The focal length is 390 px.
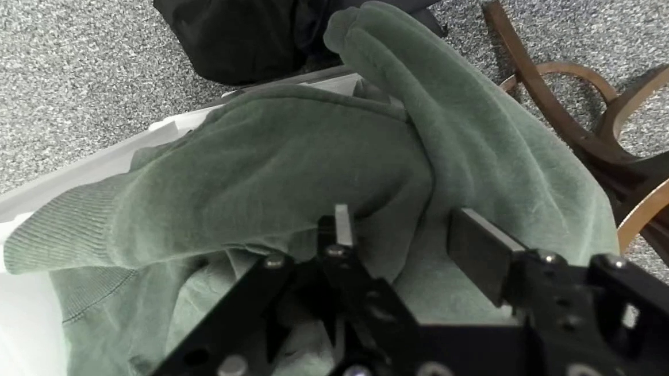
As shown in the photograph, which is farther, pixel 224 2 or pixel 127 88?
pixel 127 88

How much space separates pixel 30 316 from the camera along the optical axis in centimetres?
35.7

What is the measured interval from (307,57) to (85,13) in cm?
53.2

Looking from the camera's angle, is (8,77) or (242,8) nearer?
(242,8)

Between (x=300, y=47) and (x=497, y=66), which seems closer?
(x=300, y=47)

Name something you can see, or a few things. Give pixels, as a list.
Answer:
- ribbed cuff (63, 231)

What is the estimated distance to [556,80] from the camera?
2.680 ft

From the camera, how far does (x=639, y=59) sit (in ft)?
2.61

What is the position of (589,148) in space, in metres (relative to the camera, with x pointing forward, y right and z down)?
(0.578, 0.369, -0.058)

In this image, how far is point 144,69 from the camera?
0.90 meters

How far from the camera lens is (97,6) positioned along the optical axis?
2.810 feet

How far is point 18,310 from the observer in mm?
349

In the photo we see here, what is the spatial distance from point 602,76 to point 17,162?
138.7 centimetres

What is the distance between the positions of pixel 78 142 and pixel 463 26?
0.96 meters

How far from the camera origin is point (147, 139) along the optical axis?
0.52m

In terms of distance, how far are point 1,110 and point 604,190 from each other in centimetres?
130.2

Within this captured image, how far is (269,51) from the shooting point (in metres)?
0.72

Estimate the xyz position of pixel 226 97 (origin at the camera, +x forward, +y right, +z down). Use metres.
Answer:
(0.828, -0.231, -0.194)
